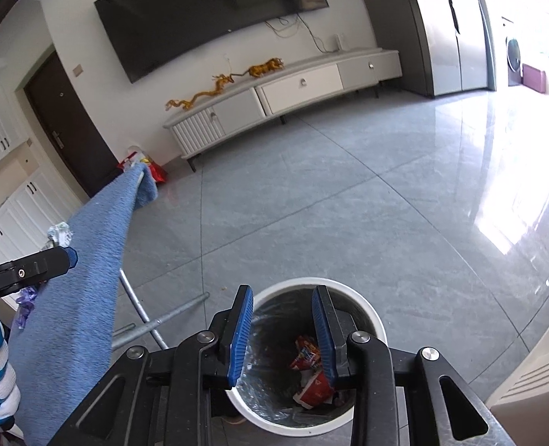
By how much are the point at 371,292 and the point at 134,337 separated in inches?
22.10

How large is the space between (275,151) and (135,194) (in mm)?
1043

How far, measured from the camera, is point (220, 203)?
113.6cm

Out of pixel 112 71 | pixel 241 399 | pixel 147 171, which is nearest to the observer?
pixel 241 399

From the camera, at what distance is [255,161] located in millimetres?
1333

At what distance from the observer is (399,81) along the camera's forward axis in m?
1.517

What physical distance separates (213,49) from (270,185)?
3.826 ft

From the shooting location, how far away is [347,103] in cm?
158.4

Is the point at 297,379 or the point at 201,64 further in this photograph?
the point at 201,64

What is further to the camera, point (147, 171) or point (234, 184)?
point (234, 184)

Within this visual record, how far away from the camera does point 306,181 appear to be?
102.1cm

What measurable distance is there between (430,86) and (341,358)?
6.399 ft

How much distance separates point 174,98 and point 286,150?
0.969 metres

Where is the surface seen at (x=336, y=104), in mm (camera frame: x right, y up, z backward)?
(469, 922, -1623)

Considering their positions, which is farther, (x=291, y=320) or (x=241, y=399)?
(x=291, y=320)

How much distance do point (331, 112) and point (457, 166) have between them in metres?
1.006

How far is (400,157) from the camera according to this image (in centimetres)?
92.3

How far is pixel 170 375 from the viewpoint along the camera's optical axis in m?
0.060

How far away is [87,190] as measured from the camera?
2.103 m

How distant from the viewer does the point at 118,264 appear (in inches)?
10.82

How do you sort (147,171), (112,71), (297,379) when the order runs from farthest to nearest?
(112,71), (147,171), (297,379)

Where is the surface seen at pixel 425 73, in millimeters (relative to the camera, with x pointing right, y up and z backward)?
(1095, 1121, -1205)

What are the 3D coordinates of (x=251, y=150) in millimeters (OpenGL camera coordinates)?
(-151, 470, -1476)
